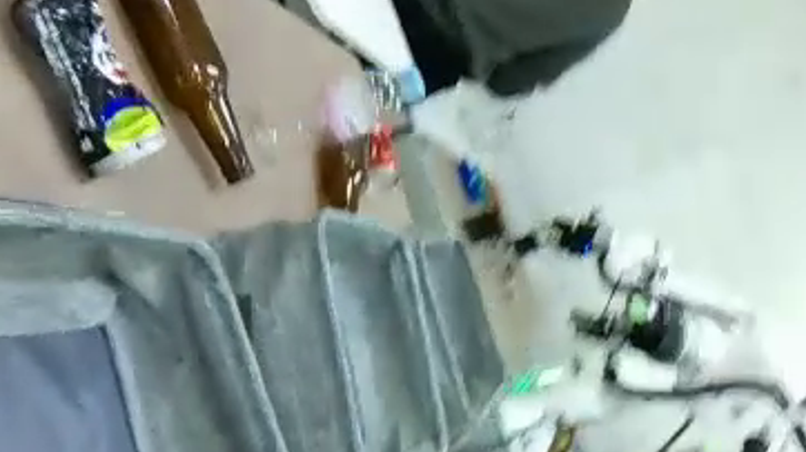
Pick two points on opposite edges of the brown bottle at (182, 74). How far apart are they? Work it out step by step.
Actual size ≈ 5.6 cm
Opposite edges: (158, 86), (221, 57)
Size in the image = √((221 - 158)² + (86 - 57)²) = 69 px
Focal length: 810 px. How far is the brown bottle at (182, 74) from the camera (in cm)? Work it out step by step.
Distance = focal length · actual size / size in the image = 810 · 5.6 / 69 = 65.7 cm
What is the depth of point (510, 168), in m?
4.08
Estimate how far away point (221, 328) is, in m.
0.47
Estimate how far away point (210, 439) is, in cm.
47.1
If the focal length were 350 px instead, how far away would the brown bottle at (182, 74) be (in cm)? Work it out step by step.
Distance = focal length · actual size / size in the image = 350 · 5.6 / 69 = 28.4 cm
